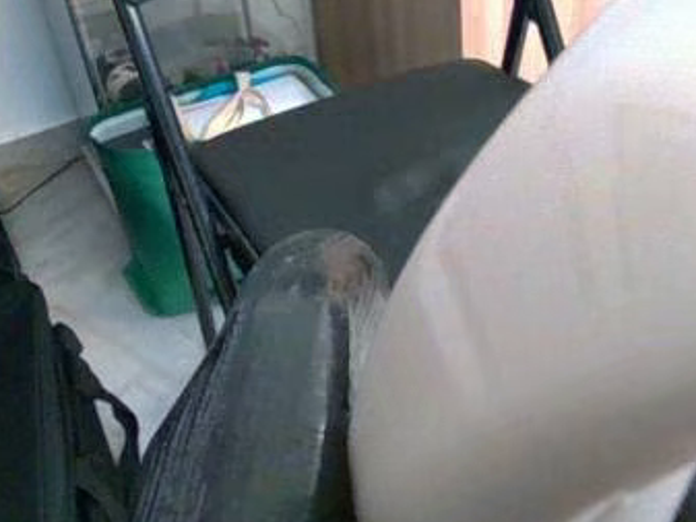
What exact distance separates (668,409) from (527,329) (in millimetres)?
11

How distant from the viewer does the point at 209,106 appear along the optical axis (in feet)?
3.995

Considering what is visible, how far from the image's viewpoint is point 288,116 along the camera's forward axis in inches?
34.75

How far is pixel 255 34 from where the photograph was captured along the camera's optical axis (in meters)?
1.402

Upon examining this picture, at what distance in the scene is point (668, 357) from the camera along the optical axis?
5.9cm

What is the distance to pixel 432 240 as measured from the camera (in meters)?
0.068

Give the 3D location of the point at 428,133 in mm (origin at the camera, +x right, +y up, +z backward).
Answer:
(80, 128, -831)

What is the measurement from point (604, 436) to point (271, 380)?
0.083 ft

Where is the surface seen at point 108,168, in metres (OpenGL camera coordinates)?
(-0.331, 0.129, -1.131)

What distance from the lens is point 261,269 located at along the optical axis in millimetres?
87

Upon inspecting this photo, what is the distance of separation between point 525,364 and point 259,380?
0.021 metres

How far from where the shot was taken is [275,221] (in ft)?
2.471

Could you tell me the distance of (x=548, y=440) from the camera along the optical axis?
2.45 inches

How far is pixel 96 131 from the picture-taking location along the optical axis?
1192 millimetres

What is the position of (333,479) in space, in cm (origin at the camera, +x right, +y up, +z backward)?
(-0.1, -1.6, -6.2)
